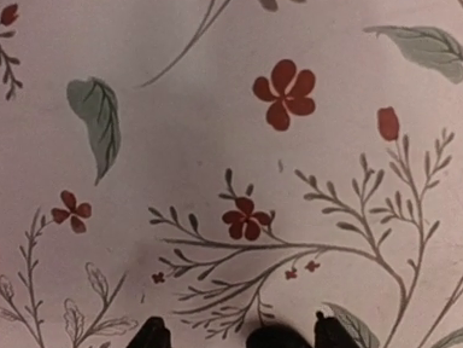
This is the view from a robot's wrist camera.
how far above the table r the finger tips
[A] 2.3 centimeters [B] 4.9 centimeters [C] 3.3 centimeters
[A] 2.3 centimeters
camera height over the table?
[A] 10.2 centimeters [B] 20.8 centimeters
[A] 10.2 centimeters
